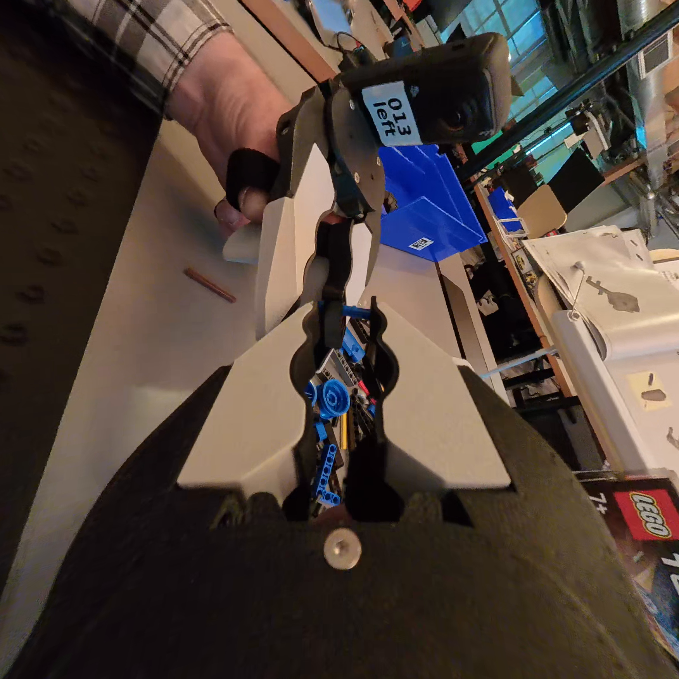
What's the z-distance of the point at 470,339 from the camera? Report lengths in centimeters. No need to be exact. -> Around 61 centimeters.
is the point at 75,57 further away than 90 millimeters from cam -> yep
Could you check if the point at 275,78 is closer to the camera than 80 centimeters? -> yep
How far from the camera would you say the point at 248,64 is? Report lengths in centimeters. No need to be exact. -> Roughly 19 centimeters from the viewpoint.
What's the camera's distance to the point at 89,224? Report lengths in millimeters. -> Close to 178 millimeters.
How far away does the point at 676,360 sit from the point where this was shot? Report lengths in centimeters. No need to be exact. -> Somewhere near 34 centimeters.
